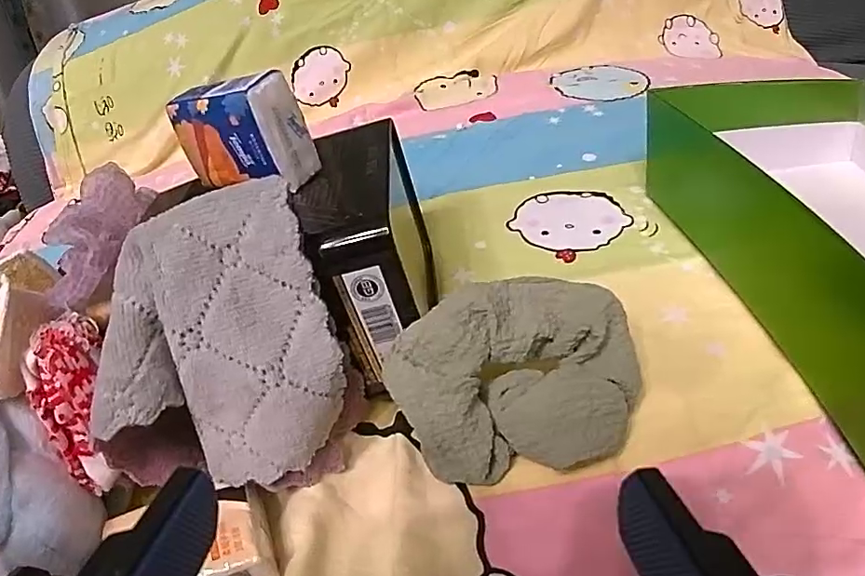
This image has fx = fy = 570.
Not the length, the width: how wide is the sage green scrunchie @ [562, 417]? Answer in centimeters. around 9.7 centimeters
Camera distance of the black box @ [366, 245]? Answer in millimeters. around 207 millimeters
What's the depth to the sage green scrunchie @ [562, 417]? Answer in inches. around 8.1 inches
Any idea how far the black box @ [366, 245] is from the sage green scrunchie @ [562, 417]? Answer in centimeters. around 9.6 centimeters
